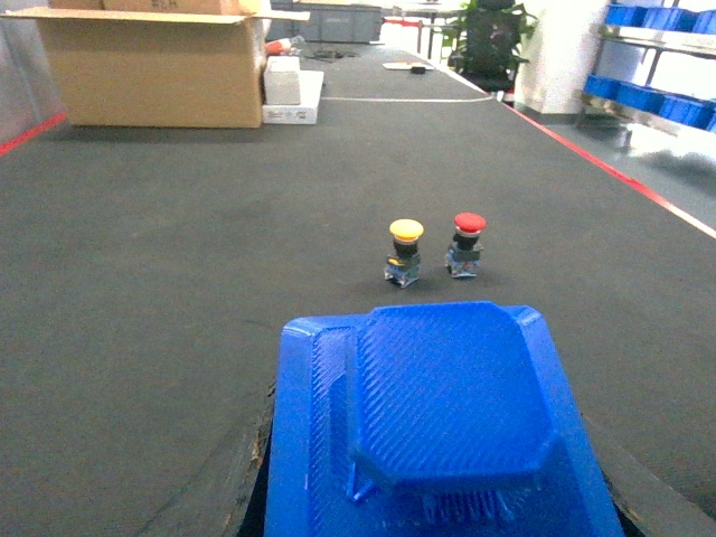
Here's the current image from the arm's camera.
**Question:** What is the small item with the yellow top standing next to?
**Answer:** It is next to a similar small item with a red top.

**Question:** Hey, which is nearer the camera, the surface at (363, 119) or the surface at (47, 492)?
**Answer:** the surface at (47, 492)

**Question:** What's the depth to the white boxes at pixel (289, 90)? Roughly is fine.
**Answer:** 1142 millimeters

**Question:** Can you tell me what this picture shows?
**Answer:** A glossy blue object is close to the camera over a dark grey surface, with two small capped items further along it and boxes, shelving and a plant in the background.

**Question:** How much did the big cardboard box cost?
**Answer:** I can't tell from the photo.

